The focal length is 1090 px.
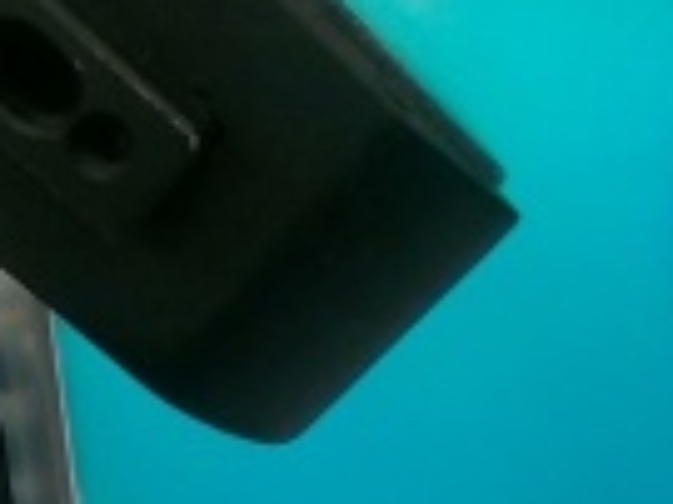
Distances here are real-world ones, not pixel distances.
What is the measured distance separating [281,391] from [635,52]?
33 mm

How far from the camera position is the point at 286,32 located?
0.194 feet

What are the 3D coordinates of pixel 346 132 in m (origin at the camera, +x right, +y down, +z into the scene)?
(0.001, -0.006, 0.060)

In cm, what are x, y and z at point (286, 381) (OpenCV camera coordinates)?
(-0.3, 0.8, 6.7)

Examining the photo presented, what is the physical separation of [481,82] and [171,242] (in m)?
0.025

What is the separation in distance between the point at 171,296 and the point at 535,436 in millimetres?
29

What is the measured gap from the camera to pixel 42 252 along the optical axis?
0.210ft

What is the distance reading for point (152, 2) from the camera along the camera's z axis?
0.059 metres

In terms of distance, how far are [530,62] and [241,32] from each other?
2.3 cm

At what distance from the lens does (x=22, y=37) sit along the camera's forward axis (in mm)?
60

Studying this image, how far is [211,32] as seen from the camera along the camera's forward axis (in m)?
0.059

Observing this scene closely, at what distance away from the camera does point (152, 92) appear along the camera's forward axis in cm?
6.0

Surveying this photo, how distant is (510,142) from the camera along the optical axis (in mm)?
75

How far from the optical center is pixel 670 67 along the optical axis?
2.86 inches

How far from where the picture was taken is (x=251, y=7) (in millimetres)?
59

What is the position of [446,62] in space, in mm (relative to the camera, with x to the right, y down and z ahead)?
(8, -13, 75)

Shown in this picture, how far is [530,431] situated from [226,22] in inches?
1.42

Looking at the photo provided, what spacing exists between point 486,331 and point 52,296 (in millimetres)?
29
